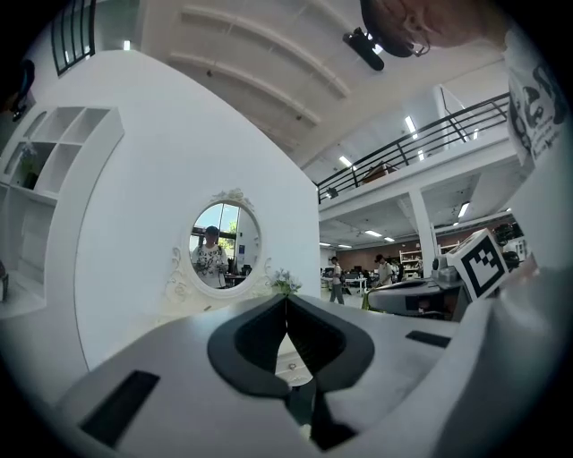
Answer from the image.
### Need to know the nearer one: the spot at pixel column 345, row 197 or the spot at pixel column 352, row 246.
spot at pixel column 345, row 197

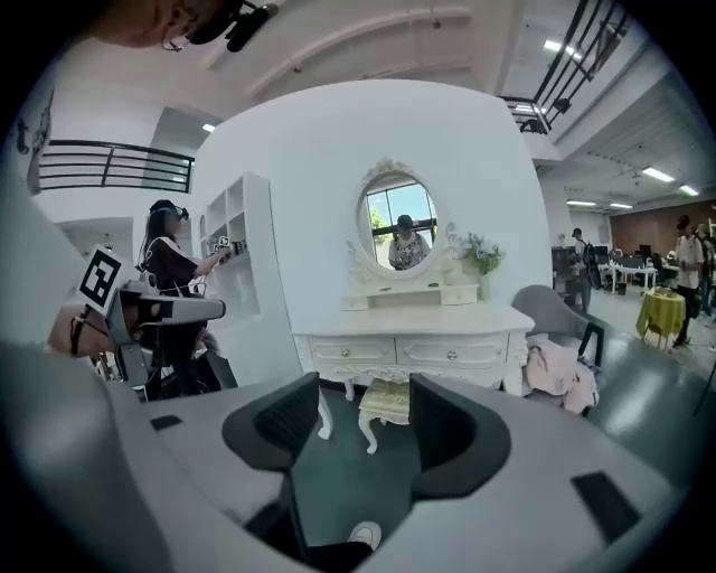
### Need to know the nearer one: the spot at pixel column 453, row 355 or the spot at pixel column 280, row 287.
spot at pixel column 453, row 355

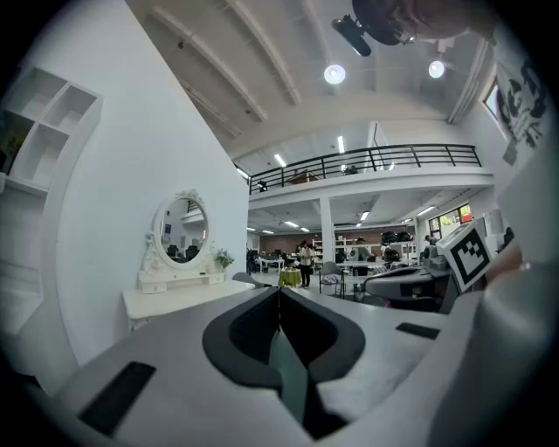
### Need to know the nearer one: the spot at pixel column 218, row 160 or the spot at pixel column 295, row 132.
spot at pixel column 218, row 160

